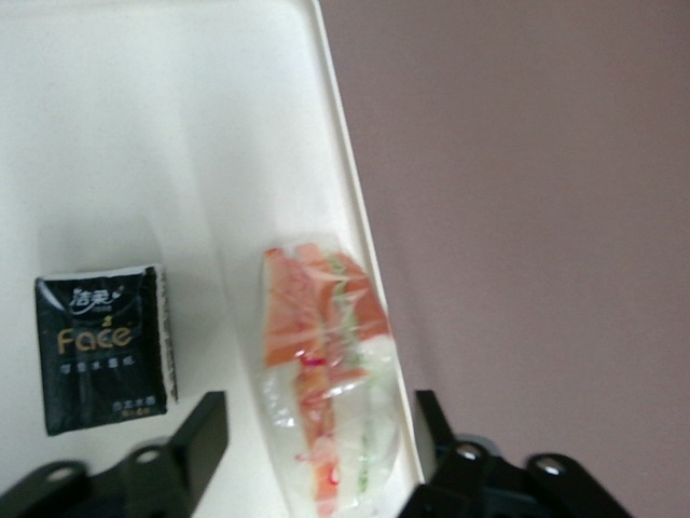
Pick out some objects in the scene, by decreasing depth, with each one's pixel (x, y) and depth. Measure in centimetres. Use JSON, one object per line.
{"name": "white plastic tray", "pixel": [197, 138], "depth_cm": 23.5}
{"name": "clear plastic packet", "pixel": [328, 382], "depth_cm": 20.2}
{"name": "black tissue pack", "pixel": [105, 345], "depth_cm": 19.2}

